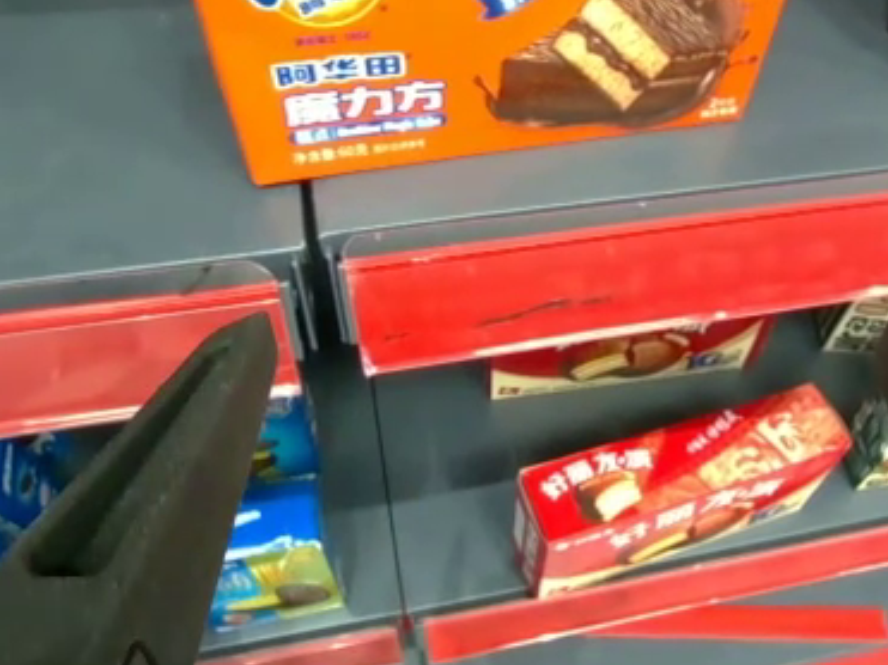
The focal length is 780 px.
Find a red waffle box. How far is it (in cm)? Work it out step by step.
Position in the image: (654, 493)
Endpoints: (514, 540), (846, 430)
Size in pixels = sqrt((846 - 514)^2 + (540 - 430)^2) = 350 px
Real size: about 25.8 cm
Distance from the camera = focal length * real size / size in pixels = 780 * 25.8 / 350 = 57.5 cm
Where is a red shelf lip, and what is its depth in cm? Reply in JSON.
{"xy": [463, 302], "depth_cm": 25.9}
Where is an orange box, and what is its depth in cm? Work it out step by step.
Position in the image: (415, 46)
Endpoints: (214, 59), (762, 59)
Size in pixels = 762 - 214 = 548 px
Real size: about 17.4 cm
Distance from the camera = focal length * real size / size in pixels = 780 * 17.4 / 548 = 24.8 cm
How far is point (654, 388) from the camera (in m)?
0.689
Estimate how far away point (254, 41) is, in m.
0.215
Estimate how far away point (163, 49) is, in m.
0.307
